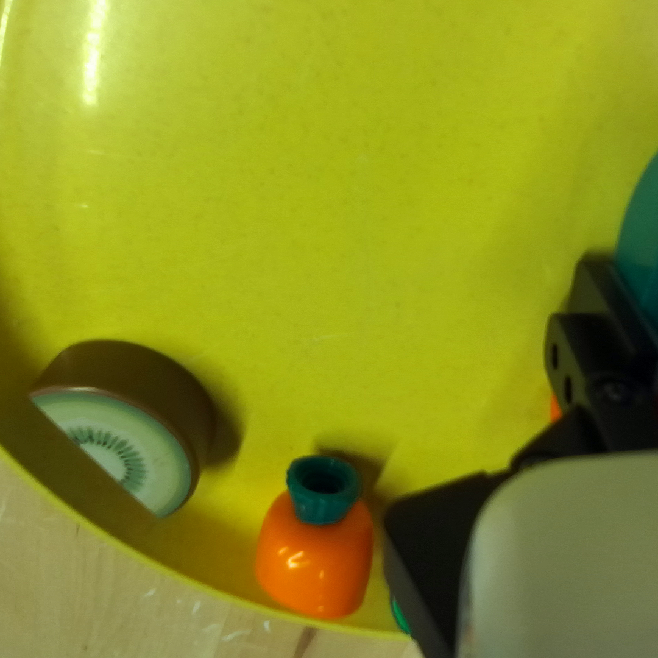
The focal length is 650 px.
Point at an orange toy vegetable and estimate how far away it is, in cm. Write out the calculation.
Position in the image: (314, 554)
Endpoints: (305, 614), (329, 457)
Span in pixels = sqrt((329 - 305)**2 + (614 - 457)**2) = 159 px
Physical span ~ 4.3 cm
Depth = focal length * physical span / span in pixels = 650 * 4.3 / 159 = 17.6 cm
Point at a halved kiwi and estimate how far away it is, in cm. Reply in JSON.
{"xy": [122, 432], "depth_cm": 16.4}
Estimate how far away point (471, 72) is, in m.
0.133
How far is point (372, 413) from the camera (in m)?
0.183
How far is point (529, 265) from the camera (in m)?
0.156
